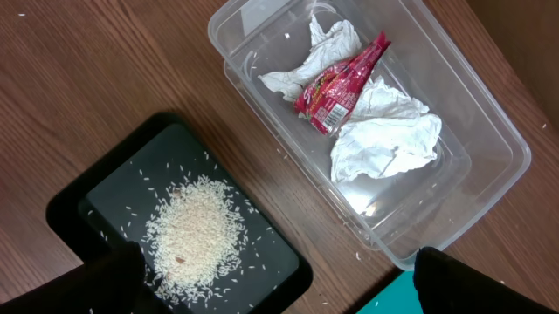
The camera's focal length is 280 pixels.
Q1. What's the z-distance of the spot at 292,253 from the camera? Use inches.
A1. approx. 14.6 in

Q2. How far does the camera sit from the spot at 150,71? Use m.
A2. approx. 0.351 m

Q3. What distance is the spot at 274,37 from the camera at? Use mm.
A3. approx. 358 mm

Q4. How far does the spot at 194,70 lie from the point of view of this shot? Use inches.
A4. approx. 14.0 in

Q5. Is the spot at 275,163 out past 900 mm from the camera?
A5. no

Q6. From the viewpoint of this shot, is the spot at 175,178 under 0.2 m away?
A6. no

